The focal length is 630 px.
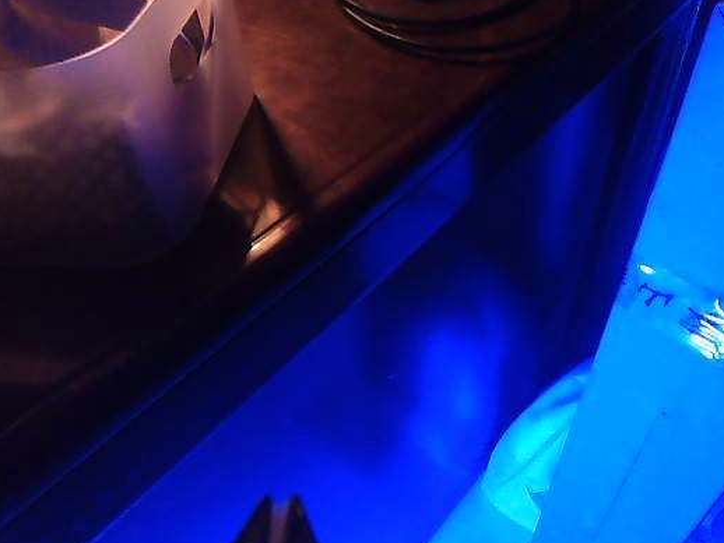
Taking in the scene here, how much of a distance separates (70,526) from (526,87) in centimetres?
29.2

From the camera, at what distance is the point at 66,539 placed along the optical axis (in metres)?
0.217

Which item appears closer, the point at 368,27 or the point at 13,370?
the point at 13,370

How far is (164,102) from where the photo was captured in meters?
0.221

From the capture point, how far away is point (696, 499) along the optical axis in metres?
0.495

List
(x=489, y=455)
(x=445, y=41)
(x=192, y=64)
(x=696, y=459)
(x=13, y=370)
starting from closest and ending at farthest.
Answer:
1. (x=13, y=370)
2. (x=192, y=64)
3. (x=445, y=41)
4. (x=696, y=459)
5. (x=489, y=455)

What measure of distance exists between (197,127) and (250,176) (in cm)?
4.0

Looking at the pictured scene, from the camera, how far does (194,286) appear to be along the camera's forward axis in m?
0.236

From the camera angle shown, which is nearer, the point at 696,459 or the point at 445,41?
the point at 445,41

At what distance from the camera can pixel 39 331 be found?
22.6 cm

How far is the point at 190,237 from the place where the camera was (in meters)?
0.253

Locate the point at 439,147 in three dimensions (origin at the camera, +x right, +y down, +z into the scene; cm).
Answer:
(3.7, -5.9, 30.2)

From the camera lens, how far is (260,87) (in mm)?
338

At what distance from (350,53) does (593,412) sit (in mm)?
349

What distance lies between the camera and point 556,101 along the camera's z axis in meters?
0.373

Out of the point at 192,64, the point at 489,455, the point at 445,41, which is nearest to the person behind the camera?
the point at 192,64

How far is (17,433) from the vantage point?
200mm

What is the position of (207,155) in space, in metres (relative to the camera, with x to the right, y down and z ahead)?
(-0.063, -0.048, 0.258)

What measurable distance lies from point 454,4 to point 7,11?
0.262 metres

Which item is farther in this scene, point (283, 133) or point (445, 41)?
point (445, 41)

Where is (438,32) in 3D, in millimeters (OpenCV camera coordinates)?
(44, -137, 365)

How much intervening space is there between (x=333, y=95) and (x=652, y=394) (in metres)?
0.316

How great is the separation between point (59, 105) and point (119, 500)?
0.456ft
